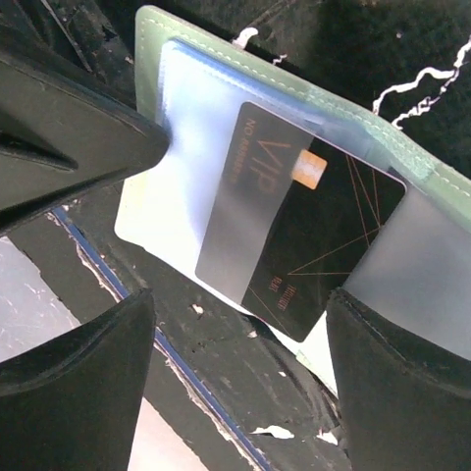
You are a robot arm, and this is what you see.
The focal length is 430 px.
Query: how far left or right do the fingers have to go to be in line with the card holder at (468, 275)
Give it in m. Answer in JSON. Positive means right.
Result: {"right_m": 0.070}
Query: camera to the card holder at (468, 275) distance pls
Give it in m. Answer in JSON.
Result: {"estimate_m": 0.129}
